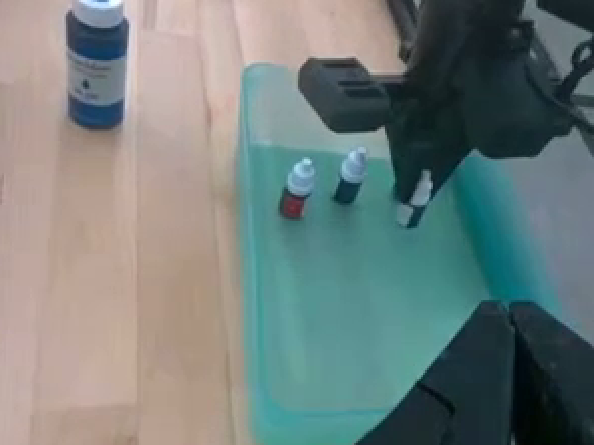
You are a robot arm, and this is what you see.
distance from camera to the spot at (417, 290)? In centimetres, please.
Maybe 44.7 cm.
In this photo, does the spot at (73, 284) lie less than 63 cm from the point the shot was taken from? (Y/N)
Y
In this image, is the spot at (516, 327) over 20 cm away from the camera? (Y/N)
N
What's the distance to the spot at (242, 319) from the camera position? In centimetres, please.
40.5 cm from the camera.
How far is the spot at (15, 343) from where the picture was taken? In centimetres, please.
Roughly 36.8 cm from the viewpoint.
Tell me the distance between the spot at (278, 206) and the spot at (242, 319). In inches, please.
3.7 in
